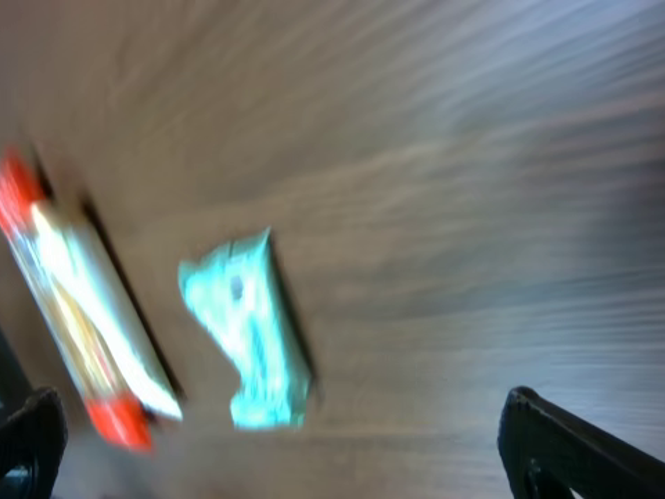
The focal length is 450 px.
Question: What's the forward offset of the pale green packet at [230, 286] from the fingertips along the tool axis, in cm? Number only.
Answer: 18.0

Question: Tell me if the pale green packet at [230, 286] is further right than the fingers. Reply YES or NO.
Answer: NO

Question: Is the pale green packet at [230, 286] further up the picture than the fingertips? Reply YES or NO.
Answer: YES

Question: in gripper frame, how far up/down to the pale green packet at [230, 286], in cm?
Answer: 7.1 down

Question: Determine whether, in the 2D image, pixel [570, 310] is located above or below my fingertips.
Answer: above

